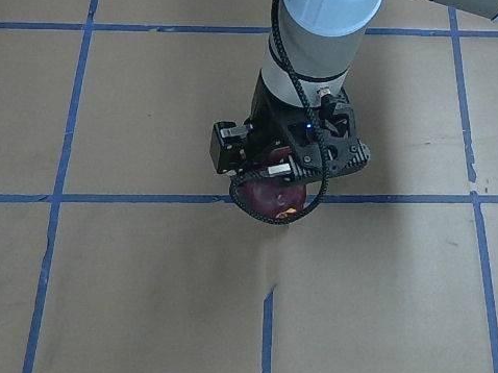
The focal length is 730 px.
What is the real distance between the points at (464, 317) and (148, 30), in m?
0.534
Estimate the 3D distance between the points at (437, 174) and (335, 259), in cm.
16.3
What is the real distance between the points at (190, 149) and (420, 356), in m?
0.356
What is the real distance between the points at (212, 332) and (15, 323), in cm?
20.8
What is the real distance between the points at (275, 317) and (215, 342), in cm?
6.8
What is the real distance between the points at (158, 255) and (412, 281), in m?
0.284
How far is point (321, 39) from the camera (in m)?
0.568
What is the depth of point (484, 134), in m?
0.910
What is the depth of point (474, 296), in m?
0.805
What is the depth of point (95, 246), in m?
0.817
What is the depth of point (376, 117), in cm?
90.8
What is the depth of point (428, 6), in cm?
99.8
